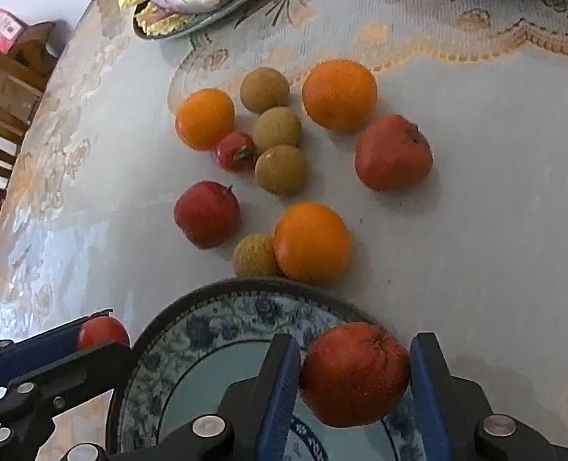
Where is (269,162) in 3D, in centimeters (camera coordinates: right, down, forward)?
(-0.7, -3.1, 19.6)

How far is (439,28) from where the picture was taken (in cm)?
20.4

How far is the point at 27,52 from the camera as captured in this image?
4.534 feet

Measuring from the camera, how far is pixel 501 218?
158mm

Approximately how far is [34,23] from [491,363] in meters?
1.95

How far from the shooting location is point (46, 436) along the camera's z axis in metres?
0.12

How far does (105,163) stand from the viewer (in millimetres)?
307

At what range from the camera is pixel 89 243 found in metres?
0.28

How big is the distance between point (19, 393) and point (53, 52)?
1.90 m

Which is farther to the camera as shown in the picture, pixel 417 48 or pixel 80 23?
pixel 80 23

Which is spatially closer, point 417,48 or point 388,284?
point 388,284

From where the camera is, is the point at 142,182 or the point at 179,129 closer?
the point at 179,129

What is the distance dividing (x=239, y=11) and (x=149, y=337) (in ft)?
0.79

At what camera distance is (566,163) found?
5.93 inches

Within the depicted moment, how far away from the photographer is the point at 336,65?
18.5 cm

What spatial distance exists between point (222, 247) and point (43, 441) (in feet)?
0.44

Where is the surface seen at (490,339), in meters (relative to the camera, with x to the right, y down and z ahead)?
(0.078, 0.042, 0.145)

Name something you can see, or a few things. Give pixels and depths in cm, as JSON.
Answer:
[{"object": "larger red-orange fruit", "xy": [354, 374], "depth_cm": 10.4}]
